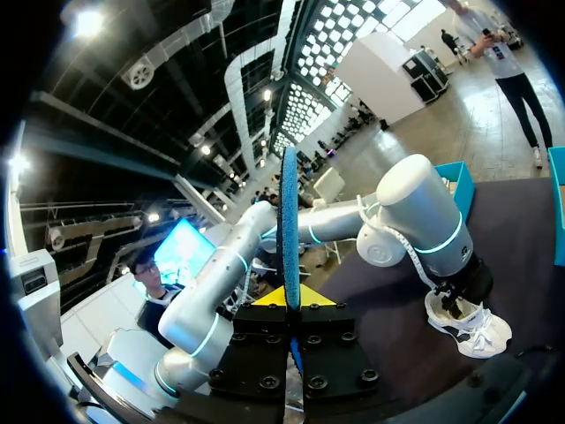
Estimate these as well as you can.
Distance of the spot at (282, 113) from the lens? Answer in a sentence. From the look of it, the spot at (282, 113) is 24.8ft from the camera.
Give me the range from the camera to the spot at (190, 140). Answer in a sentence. Relative to the camera, the spot at (190, 140) sits at a depth of 17.7ft.
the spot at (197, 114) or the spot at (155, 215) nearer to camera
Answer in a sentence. Out of the spot at (197, 114) and the spot at (155, 215), closest to the camera is the spot at (197, 114).
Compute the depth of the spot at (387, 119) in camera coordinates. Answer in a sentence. The spot at (387, 119) is at a depth of 16.7ft.
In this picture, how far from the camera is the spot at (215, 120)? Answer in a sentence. The photo places the spot at (215, 120) at a depth of 17.9ft.
